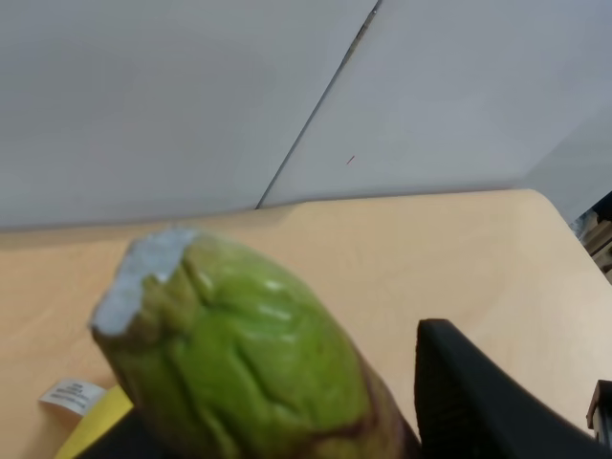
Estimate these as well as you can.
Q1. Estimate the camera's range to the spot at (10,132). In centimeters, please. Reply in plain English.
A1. The camera sees the spot at (10,132) at a depth of 34.6 centimeters.

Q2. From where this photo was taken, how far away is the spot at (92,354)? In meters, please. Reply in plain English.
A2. Looking through the camera, the spot at (92,354) is about 0.387 meters away.

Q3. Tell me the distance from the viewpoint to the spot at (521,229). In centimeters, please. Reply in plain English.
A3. The spot at (521,229) appears at a camera distance of 70.7 centimeters.

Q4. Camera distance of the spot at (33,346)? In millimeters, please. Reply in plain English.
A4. The spot at (33,346) appears at a camera distance of 373 millimeters.

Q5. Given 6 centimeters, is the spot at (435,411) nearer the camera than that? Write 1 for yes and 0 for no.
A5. 0

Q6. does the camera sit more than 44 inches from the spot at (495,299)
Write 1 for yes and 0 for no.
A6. 0

